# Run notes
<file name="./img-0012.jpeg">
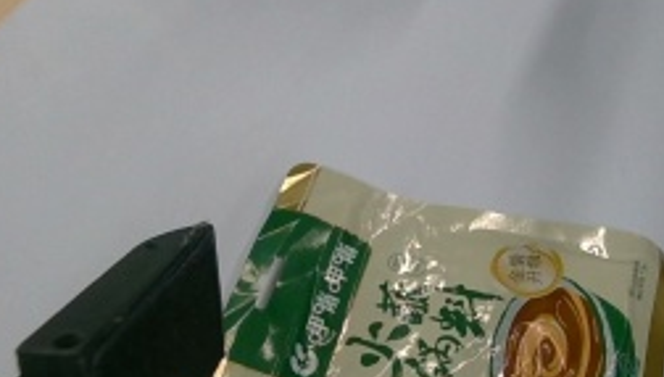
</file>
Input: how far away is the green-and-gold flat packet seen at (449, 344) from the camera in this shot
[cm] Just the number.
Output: 22.2
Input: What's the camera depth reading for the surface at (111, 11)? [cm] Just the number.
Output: 39.4
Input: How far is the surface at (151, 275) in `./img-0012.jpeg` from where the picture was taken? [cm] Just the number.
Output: 8.0
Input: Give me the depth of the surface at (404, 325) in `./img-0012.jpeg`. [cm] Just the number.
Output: 23.4
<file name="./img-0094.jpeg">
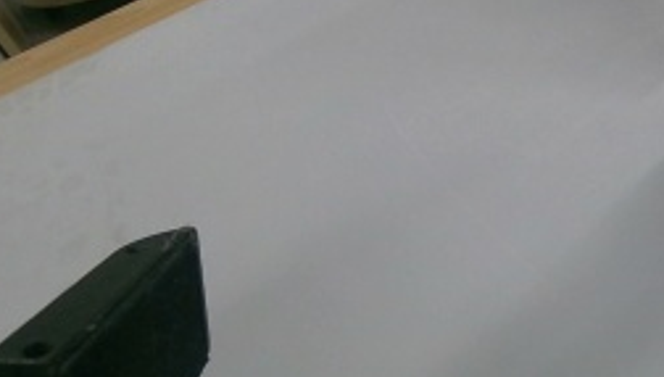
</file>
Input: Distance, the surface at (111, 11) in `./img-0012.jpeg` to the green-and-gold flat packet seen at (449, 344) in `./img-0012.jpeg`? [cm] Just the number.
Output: 30.9
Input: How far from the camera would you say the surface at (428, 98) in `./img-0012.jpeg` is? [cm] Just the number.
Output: 30.4
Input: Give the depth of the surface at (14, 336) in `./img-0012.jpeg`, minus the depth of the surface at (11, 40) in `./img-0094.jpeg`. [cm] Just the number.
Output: -103.9
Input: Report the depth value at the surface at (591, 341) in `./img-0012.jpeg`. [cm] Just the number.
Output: 20.6
